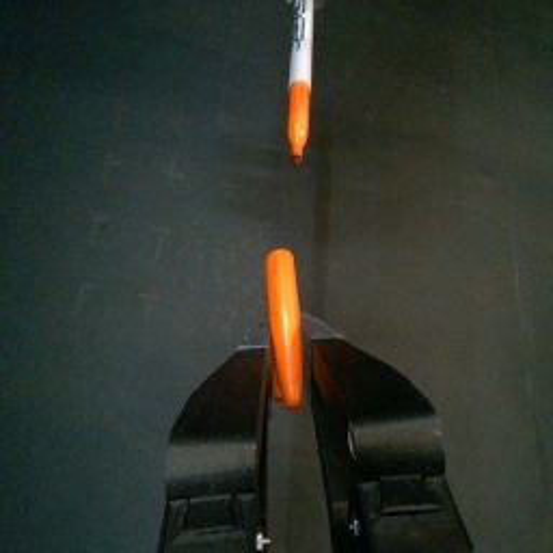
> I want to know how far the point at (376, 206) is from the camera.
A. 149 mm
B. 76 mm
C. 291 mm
C. 291 mm
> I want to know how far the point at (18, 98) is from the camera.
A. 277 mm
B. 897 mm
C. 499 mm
A. 277 mm
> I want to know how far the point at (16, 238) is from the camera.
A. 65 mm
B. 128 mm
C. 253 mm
C. 253 mm
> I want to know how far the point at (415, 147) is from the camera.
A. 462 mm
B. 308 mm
B. 308 mm
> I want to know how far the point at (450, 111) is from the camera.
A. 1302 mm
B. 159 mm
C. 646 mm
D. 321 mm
D. 321 mm
